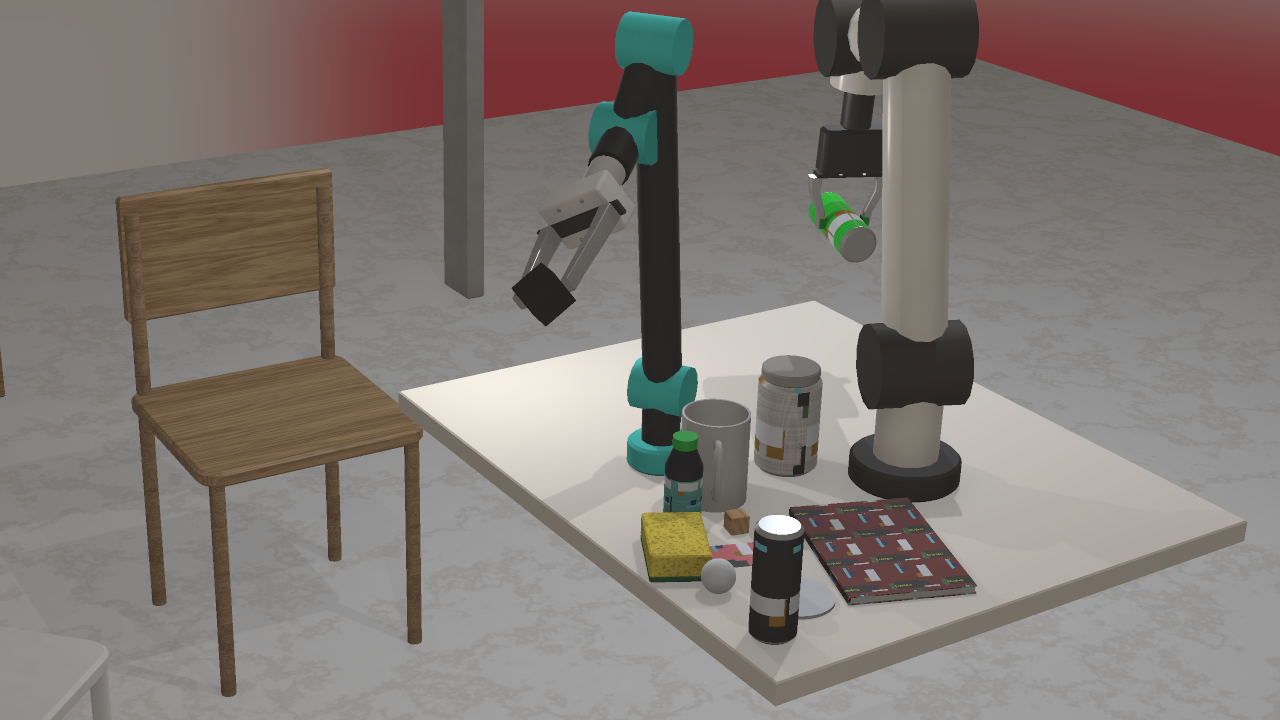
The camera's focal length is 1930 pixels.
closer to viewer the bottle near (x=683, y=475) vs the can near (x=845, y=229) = bottle
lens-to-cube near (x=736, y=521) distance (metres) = 2.30
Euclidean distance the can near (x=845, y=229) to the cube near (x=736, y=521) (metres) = 0.51
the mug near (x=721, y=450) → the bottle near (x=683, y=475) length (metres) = 0.06
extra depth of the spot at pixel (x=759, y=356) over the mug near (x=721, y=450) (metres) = 0.52
